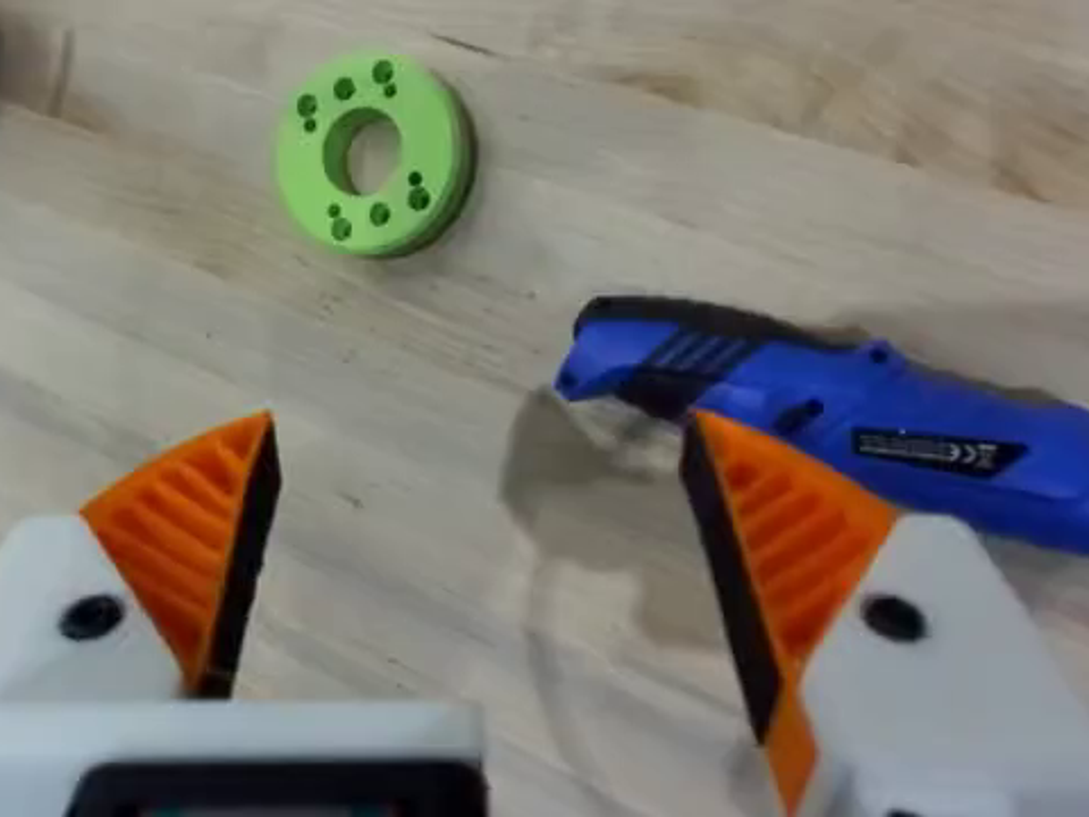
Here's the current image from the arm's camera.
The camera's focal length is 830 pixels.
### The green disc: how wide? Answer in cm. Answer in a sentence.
The real width of the green disc is roughly 9.0 centimetres.

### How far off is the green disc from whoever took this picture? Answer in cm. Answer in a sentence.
The photo places the green disc at a depth of 35.7 centimetres.

